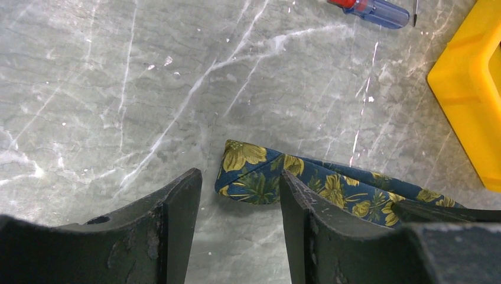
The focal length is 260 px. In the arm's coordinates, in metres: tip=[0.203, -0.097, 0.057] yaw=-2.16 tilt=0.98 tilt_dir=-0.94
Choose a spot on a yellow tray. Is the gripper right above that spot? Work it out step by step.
Yellow tray: at (465, 73)
Going straight down, the gripper lands at: (211, 166)
Offset right in the picture ≈ 0.255 m
Offset up in the picture ≈ 0.093 m
Picture right, in the arm's axes = (cos(yaw), sin(yaw)) = (cos(-2.16), sin(-2.16)) = (-0.556, -0.831)
Picture up, in the arm's axes = (-sin(yaw), cos(yaw)) = (0.831, -0.556)
Move = offset right · picture right + offset up · picture up = 0.255 · (-0.556, -0.831) + 0.093 · (0.831, -0.556) = (-0.064, -0.264) m
Target = tip + move = (0.203, -0.097) + (-0.064, -0.264) = (0.139, -0.361) m
Length of the move = √((-0.064)² + (-0.264)²) = 0.272 m
Lined up (within 0.02 m)? 0.272 ≥ 0.02, so no
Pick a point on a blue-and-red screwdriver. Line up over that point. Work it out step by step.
Blue-and-red screwdriver: at (380, 12)
Going straight down, the gripper lands at: (211, 166)
Offset right in the picture ≈ 0.162 m
Offset up in the picture ≈ 0.149 m
Picture right, in the arm's axes = (cos(yaw), sin(yaw)) = (cos(-2.16), sin(-2.16)) = (-0.556, -0.831)
Picture up, in the arm's axes = (-sin(yaw), cos(yaw)) = (0.831, -0.556)
Move = offset right · picture right + offset up · picture up = 0.162 · (-0.556, -0.831) + 0.149 · (0.831, -0.556) = (0.034, -0.217) m
Target = tip + move = (0.203, -0.097) + (0.034, -0.217) = (0.237, -0.314) m
Length of the move = √(0.034² + (-0.217)²) = 0.220 m
Lined up to begin with (within 0.02 m)? 0.220 ≥ 0.02, so no
